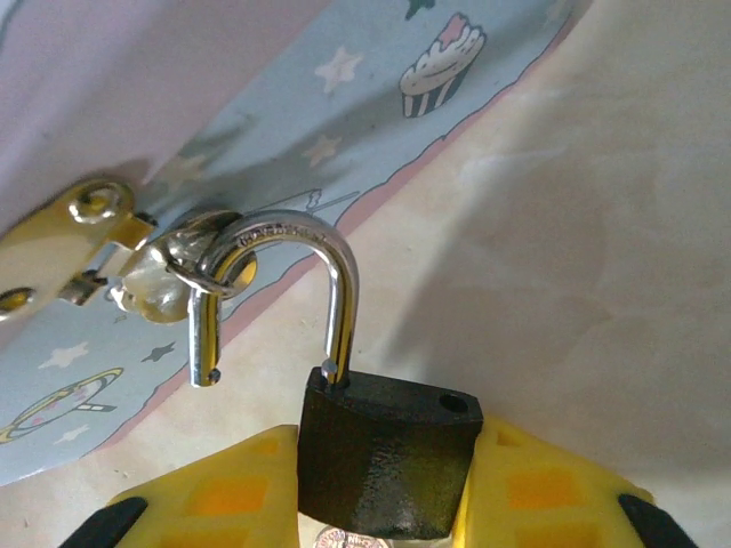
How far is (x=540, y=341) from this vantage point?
9.2 centimetres

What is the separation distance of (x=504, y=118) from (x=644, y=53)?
0.029 metres

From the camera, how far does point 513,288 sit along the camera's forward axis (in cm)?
9.4

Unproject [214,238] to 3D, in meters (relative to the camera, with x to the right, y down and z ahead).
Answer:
(-0.024, -0.007, 0.072)

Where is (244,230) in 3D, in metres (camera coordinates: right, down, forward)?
(-0.019, -0.008, 0.071)

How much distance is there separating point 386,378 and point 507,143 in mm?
56

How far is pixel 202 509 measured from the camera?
0.067m

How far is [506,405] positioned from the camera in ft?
0.307

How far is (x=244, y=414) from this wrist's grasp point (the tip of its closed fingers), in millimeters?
37

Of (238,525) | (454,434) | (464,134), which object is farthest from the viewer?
(464,134)

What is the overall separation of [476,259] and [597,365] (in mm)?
32

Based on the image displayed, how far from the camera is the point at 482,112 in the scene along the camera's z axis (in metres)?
0.097

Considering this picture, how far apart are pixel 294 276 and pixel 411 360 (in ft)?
0.111

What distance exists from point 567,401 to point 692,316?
2.8cm

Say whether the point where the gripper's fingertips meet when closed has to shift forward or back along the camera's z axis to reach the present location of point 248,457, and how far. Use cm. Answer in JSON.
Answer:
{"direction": "back", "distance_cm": 1.7}

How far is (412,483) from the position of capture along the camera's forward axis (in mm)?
79

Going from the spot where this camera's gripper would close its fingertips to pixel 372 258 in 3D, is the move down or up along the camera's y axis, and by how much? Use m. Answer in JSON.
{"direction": "up", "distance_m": 0.040}

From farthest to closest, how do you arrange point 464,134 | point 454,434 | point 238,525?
point 464,134 > point 454,434 > point 238,525

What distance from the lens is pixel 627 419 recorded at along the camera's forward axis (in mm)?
86

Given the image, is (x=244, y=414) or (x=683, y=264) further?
(x=244, y=414)

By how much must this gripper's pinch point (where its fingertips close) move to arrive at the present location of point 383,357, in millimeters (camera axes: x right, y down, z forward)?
(3, -17, 9)

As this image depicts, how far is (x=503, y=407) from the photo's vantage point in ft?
0.307

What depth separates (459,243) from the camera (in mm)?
98

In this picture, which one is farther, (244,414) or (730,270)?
(244,414)

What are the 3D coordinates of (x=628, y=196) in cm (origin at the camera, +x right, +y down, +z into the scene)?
(5.2, -1.6, 8.8)

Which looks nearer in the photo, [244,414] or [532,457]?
[532,457]
